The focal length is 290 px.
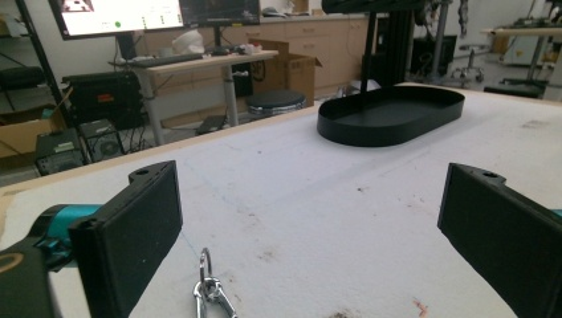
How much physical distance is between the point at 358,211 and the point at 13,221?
12.44 inches

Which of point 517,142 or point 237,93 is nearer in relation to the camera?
point 517,142

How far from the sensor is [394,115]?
0.508 m

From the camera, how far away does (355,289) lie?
0.181 meters

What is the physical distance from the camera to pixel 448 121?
0.456m

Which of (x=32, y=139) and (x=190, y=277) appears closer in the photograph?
(x=190, y=277)

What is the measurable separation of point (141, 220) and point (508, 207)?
91 millimetres

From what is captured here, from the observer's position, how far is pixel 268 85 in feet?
8.008

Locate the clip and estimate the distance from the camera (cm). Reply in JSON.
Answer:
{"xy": [211, 290], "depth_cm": 18.4}

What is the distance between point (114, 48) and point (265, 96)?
1958 millimetres

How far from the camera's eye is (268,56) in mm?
1713

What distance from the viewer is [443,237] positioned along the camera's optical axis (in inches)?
8.66

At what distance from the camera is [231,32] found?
241.7cm

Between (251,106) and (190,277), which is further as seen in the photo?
(251,106)

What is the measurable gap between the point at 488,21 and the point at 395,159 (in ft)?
13.719

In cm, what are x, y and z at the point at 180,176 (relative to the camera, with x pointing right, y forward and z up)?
(-11.5, 33.3, -2.2)

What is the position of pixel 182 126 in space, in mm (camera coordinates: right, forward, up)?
(-877, 2581, 282)

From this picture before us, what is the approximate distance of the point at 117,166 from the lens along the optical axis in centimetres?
36.6
